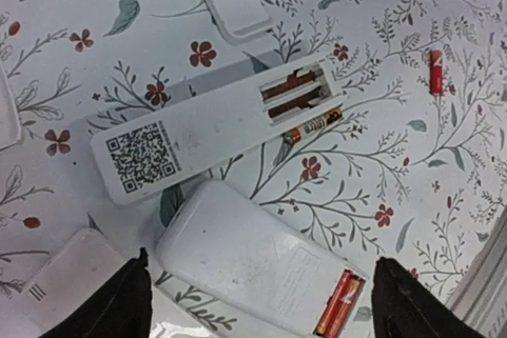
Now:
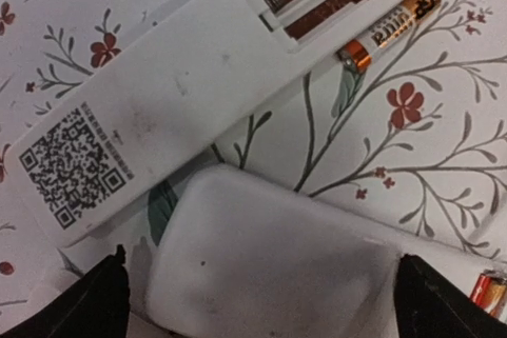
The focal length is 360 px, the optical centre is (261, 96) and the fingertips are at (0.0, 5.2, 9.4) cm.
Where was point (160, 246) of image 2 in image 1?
[178, 217]
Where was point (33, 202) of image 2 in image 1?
[108, 172]
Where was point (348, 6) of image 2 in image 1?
[296, 109]
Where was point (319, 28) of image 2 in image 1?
[282, 117]
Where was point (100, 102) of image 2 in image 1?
[170, 123]
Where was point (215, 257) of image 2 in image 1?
[212, 229]
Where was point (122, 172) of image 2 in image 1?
[175, 165]
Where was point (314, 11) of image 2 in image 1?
[279, 106]
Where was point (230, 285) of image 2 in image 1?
[216, 246]
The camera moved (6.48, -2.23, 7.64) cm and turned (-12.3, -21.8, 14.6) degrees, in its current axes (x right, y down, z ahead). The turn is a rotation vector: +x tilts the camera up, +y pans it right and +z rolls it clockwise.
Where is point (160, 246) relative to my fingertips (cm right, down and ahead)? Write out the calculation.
Match in image 1: (178, 217)
Lens distortion: large, but it mostly cancels out here
With the camera's turn undone = (178, 217) rotated by (12.3, 21.8, -14.6) degrees = (339, 134)
Shift in x = 339 − 160 = 179 px
Pixels from centre = 339 − 261 = 78 px
Depth = (focal length × move right − pixels from centre × move ahead) / shift = (360 × 6.48 − 78 × 7.64) / 179 = (2332.8 − 595.92) / 179 = 1736.88 / 179 = 9.7 cm
Right of the camera ≈ -2.9 cm
Down from the camera ≈ 4.4 cm
Offset = (right, down, depth) − fingertips = (-2.9, 4.4, 9.7) − (0.0, 5.2, 9.4) = (-2.9, -0.8, 0.3) cm
If I closed now, would that point be between the fingertips? maybe
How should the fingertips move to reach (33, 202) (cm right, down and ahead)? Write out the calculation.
Match in image 1: (108, 172)
Lens distortion: too large to triangulate
Depth ≈ 8.7 cm
Right of the camera ≈ -6.6 cm
Down from the camera ≈ 3.1 cm
Offset = (right, down, depth) − fingertips = (-6.6, 3.1, 8.7) − (0.0, 5.2, 9.4) = (-6.6, -2.1, -0.7) cm
If I closed now, would that point be between the fingertips? no
